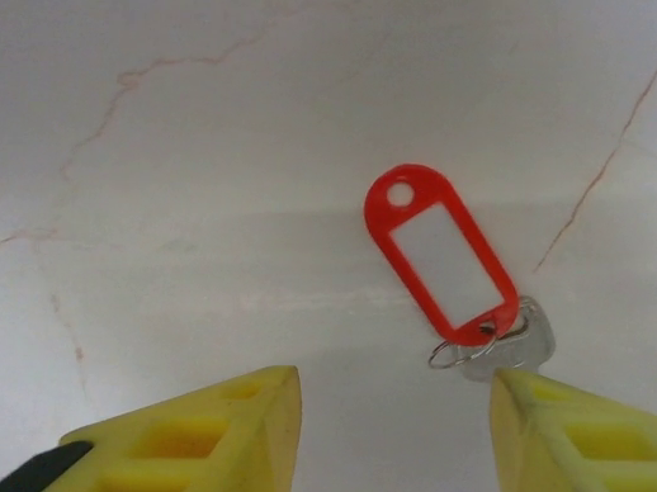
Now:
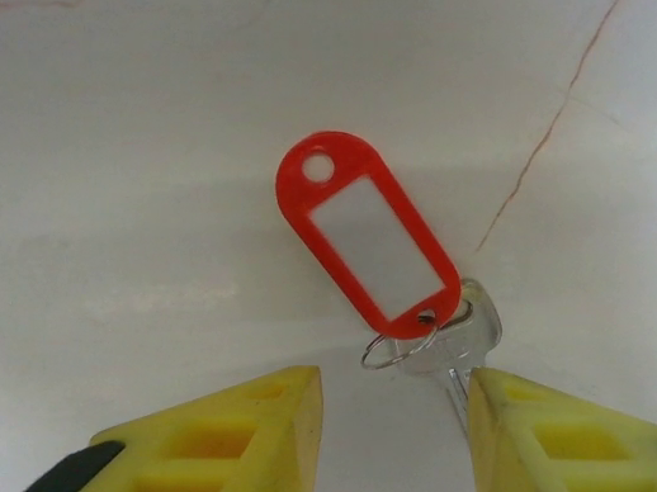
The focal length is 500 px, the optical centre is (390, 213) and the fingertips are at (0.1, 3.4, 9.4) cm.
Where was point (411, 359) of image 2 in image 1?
[471, 363]
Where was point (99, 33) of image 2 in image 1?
[233, 84]
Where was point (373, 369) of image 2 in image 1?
[437, 369]
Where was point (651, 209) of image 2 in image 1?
out of view
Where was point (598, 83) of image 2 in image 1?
[649, 128]
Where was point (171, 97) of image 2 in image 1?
[282, 134]
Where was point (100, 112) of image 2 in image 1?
[226, 146]
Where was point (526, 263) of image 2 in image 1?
[580, 284]
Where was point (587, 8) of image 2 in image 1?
[640, 64]
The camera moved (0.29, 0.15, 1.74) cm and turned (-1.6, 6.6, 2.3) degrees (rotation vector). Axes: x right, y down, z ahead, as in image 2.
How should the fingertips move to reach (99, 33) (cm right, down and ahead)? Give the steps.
In image 1: (233, 84)
Lens distortion: small
With the camera's turn undone = (233, 84) rotated by (1.6, -6.6, -2.3) degrees = (160, 71)
Shift in x = 160 - 99 = 61 px
Pixels from centre = 160 - 390 = -230 px
Depth = (focal length * move right - pixels from centre * move ahead) / shift = (500 * 0.29 - (-230) * 1.74) / 61 = (145 - (-400.2)) / 61 = 545.2 / 61 = 8.9 cm
Right of the camera = (x - centre x) * depth / focal length = (99 - 390) * 8.9 / 500 = -5.2 cm
Down from the camera = (y - centre y) * depth / focal length = (33 - 213) * 8.9 / 500 = -3.2 cm
Offset = (right, down, depth) - fingertips = (-5.2, -3.2, 8.9) - (0.1, 3.4, 9.4) = (-5.3, -6.6, -0.5) cm
Between the fingers? no
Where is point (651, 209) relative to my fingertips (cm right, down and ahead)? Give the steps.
In image 1: out of view, so can't triangulate
Estimated depth: about 10.6 cm
Right of the camera = (x - centre x) * depth / focal length = (651 - 390) * 10.6 / 500 = 5.5 cm
Down from the camera = (y - centre y) * depth / focal length = (209 - 213) * 10.6 / 500 = -0.1 cm
Offset = (right, down, depth) - fingertips = (5.5, -0.1, 10.6) - (0.1, 3.4, 9.4) = (5.4, -3.5, 1.2) cm
Between the fingers? no
